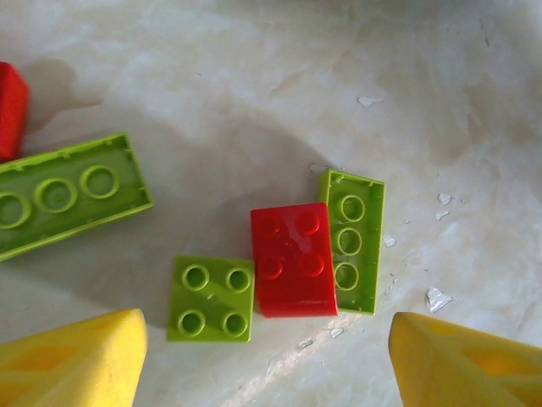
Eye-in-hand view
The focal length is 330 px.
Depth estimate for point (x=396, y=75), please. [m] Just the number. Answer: 0.195
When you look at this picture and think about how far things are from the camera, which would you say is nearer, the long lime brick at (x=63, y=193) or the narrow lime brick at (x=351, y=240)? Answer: long lime brick
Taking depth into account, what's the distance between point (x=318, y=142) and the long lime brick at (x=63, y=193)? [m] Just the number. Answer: 0.117
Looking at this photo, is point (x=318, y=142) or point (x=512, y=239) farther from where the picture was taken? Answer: point (x=512, y=239)
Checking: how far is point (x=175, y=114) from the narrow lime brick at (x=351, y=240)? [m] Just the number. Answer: 0.100
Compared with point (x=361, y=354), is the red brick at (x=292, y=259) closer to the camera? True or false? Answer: true
